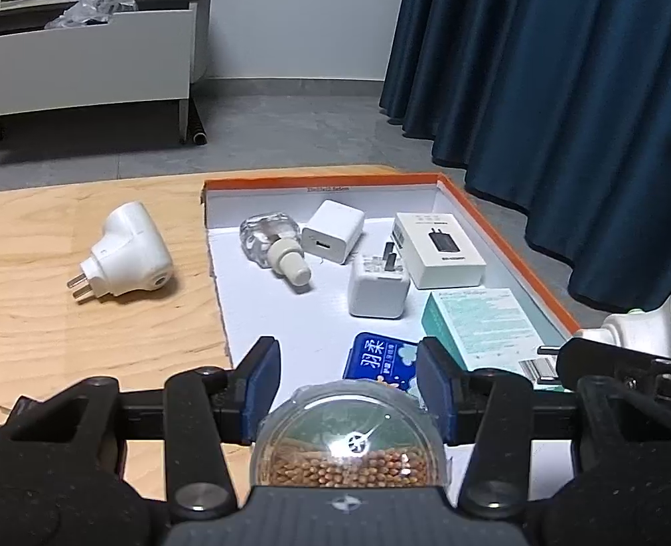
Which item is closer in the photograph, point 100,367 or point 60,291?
point 100,367

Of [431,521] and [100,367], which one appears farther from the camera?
[100,367]

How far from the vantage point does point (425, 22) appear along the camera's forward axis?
1.462 m

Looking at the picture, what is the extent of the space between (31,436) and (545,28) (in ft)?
4.202

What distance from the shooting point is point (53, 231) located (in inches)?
15.54

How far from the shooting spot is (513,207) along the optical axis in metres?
1.349

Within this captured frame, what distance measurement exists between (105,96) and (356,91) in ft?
3.393

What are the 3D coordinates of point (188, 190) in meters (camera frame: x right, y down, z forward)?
(-0.146, -0.080, 0.474)

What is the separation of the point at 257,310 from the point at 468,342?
0.152m

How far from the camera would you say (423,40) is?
1501 millimetres

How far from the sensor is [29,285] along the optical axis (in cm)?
34.0

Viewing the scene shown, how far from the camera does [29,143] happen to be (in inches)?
48.92

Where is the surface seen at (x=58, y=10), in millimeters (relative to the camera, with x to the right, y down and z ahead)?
(-708, -641, 979)

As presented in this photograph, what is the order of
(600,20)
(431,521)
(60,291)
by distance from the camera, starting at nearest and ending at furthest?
(431,521), (60,291), (600,20)

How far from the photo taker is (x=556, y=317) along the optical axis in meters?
0.340

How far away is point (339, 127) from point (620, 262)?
39.41 inches

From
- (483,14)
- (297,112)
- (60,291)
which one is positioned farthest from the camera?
(297,112)

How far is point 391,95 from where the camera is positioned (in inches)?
65.05

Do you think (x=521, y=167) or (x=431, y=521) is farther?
(x=521, y=167)

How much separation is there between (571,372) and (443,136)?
138.6cm

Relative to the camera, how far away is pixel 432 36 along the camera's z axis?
1395 millimetres

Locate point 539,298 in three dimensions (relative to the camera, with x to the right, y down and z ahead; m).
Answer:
(0.155, 0.021, 0.356)

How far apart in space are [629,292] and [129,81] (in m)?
1.281
